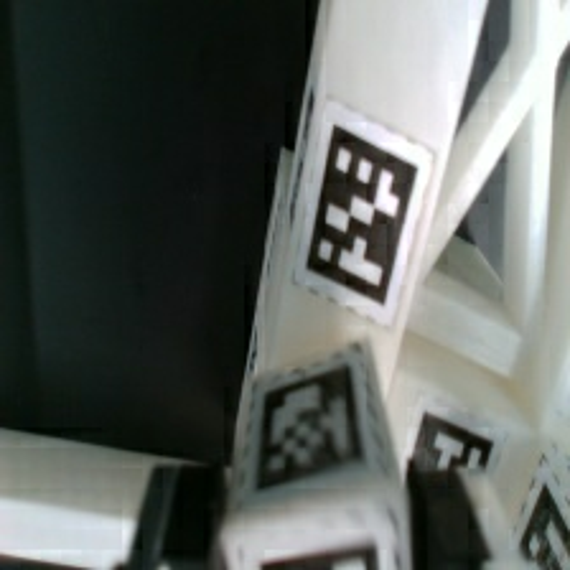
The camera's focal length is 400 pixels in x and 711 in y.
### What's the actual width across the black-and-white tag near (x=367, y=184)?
approx. 2.5 centimetres

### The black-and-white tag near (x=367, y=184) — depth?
approx. 9.0 centimetres

